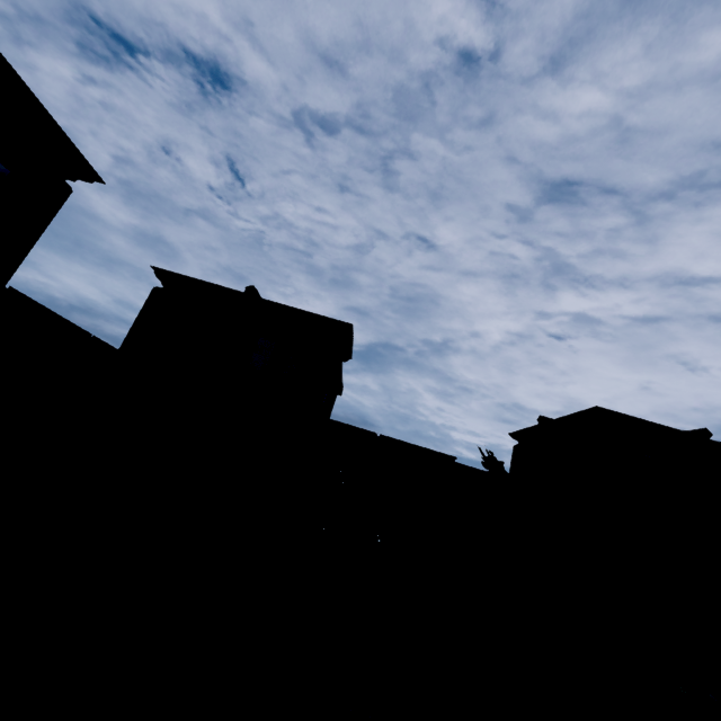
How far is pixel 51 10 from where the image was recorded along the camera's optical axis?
7088 cm

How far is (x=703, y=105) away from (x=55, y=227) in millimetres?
138247

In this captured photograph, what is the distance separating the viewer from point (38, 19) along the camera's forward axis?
7069 cm

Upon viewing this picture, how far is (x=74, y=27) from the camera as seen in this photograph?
72.7 m

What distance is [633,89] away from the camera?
77.0 m

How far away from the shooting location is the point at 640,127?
78312mm

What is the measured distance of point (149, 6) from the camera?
74875mm

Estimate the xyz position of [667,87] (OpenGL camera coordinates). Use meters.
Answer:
(64.03, 56.98, -75.19)

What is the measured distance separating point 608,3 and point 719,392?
83.6 metres

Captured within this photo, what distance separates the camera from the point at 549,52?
259ft

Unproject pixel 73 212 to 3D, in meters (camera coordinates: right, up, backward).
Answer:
(-62.98, 32.54, -79.19)

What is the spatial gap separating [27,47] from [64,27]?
824 cm

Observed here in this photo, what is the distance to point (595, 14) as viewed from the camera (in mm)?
75125

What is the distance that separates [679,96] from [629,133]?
9857 mm

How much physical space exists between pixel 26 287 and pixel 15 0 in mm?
53887

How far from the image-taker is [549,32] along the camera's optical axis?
255 feet

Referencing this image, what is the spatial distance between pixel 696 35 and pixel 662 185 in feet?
88.9

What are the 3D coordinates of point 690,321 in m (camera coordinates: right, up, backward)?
(71.93, 8.48, -78.69)
